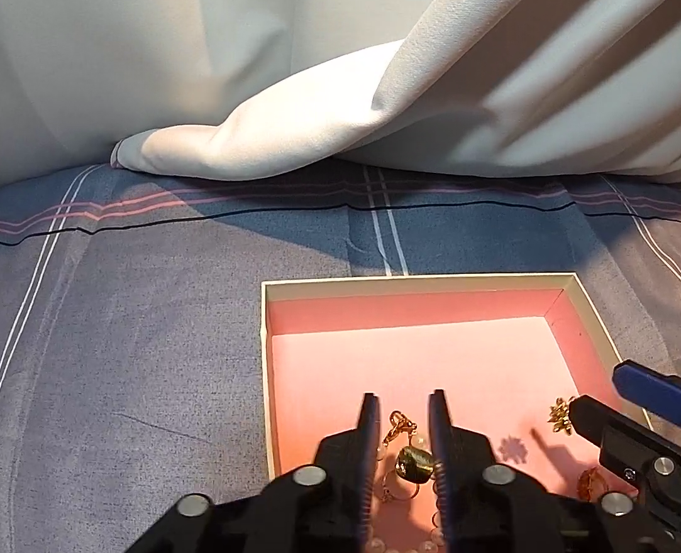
Measured from the camera, is the surface at (x=473, y=204) farther than the surface at (x=461, y=504)? -> yes
What's the as-the-crow-flies distance from the surface at (x=512, y=453) to the surface at (x=388, y=429)? -> 0.075 m
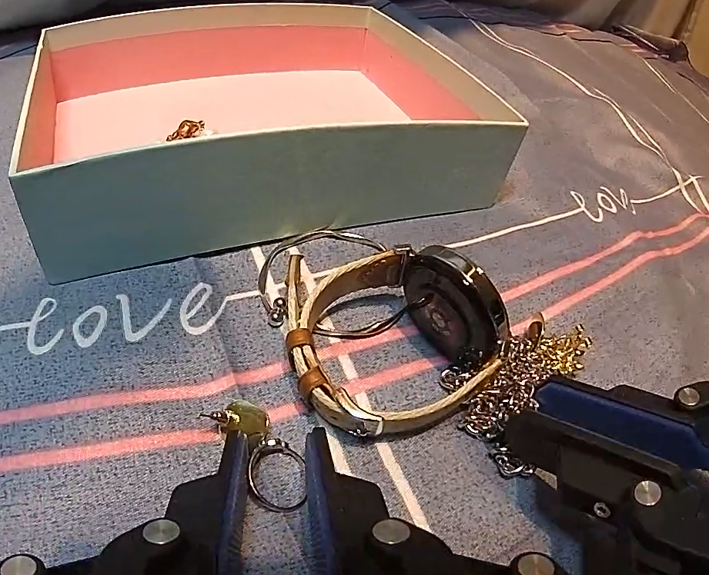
Measured from the camera, is the surface at (x=382, y=77) farther than the surface at (x=428, y=146)? -> yes
What's the as-the-crow-flies distance from the surface at (x=246, y=248) to the surface at (x=68, y=154)? -> 0.108 m
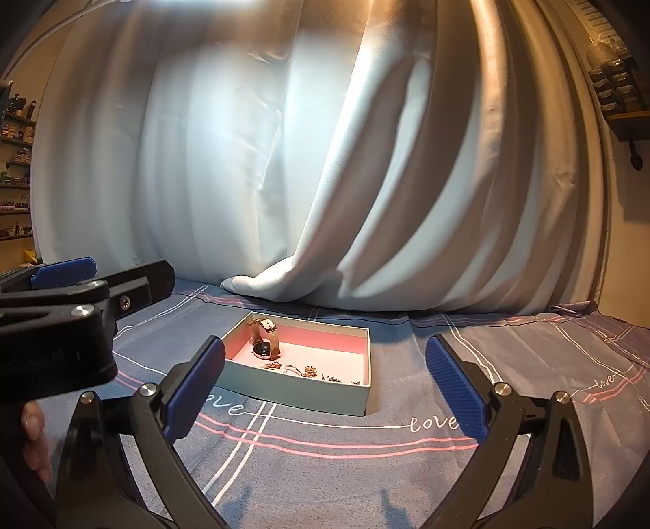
Measured from the camera, is the surface at (x=238, y=311) farther than the surface at (x=411, y=105)? -> yes
What's the as-the-crow-flies distance from the surface at (x=477, y=408) to the surface at (x=256, y=261)? -> 0.584 m
